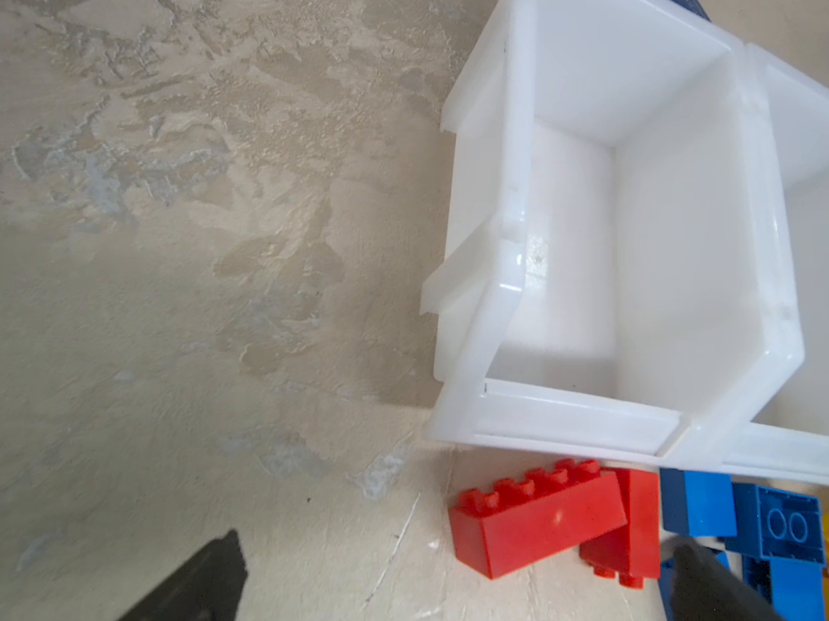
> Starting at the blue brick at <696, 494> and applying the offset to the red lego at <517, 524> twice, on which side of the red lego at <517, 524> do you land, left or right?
left
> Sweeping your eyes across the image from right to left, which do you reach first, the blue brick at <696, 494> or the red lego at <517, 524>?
the blue brick
